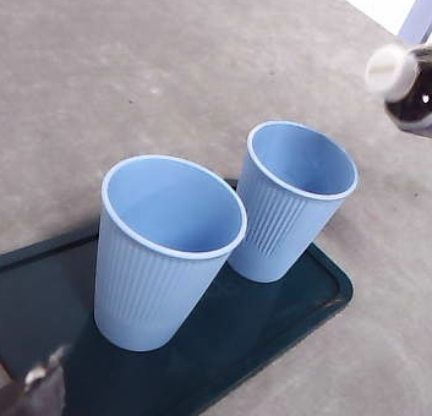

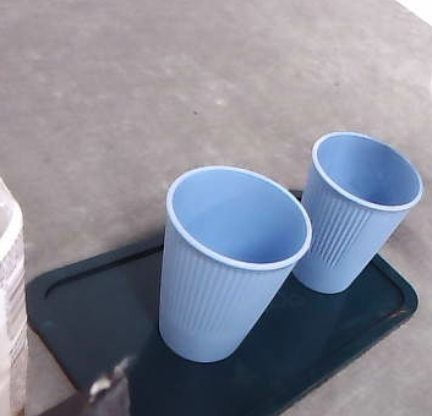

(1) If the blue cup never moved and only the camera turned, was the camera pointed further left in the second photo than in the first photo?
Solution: yes
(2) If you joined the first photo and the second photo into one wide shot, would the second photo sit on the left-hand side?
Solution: yes
